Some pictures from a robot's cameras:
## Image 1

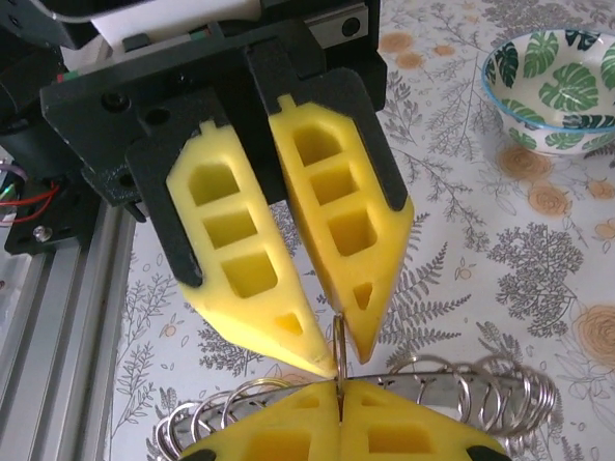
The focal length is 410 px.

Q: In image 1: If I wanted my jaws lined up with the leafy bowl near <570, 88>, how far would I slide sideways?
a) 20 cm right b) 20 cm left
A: a
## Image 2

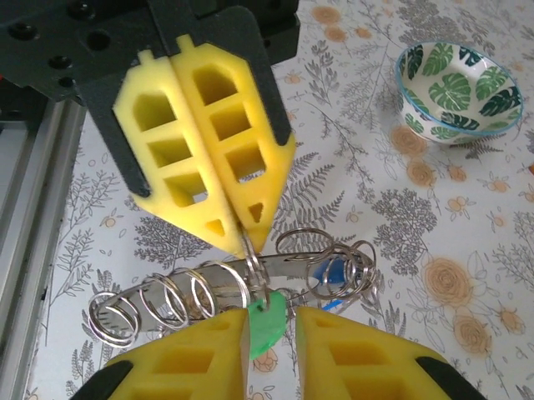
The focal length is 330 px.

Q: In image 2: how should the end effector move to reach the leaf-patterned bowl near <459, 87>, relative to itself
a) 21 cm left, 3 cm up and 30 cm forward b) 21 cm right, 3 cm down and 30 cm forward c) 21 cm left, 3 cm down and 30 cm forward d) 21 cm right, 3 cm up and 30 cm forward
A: d
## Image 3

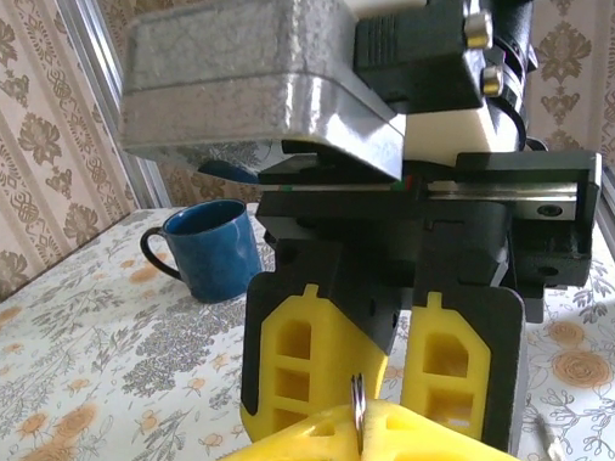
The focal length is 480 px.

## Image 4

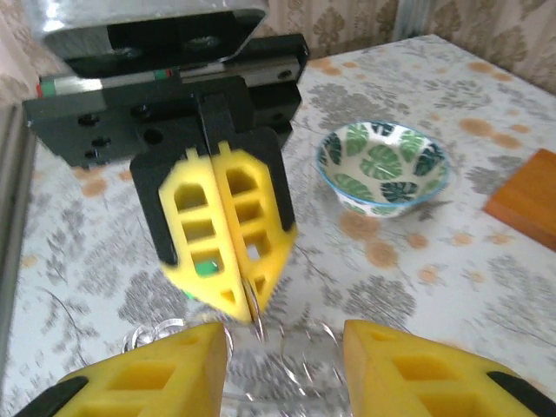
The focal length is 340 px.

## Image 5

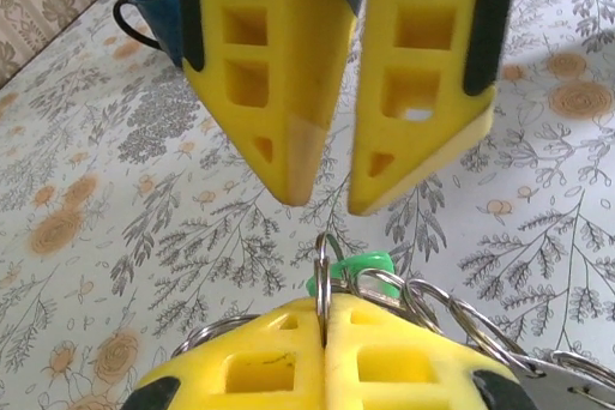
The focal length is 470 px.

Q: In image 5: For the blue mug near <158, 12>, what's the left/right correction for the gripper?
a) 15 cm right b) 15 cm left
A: b
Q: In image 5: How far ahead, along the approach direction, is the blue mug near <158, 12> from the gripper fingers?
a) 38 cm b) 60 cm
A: a
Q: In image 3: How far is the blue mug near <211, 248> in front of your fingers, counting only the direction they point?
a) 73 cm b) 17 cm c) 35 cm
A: c
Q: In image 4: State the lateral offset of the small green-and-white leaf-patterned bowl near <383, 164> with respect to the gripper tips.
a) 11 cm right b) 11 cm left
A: a
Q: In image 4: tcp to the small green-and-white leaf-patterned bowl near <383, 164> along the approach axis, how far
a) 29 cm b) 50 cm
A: a
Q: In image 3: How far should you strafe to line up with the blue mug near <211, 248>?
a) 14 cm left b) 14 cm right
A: a
